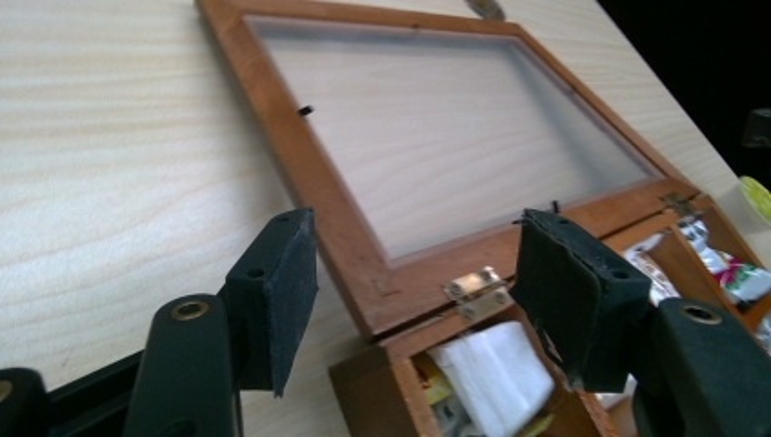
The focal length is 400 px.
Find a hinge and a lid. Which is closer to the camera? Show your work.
Hinge: at (477, 292), depth ≈ 13.8 cm
Lid: at (437, 132), depth ≈ 24.7 cm
Compare the depths: 13.8 < 24.7
Answer: hinge
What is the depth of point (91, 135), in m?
0.155
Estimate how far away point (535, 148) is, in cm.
28.6
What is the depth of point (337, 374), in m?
0.143
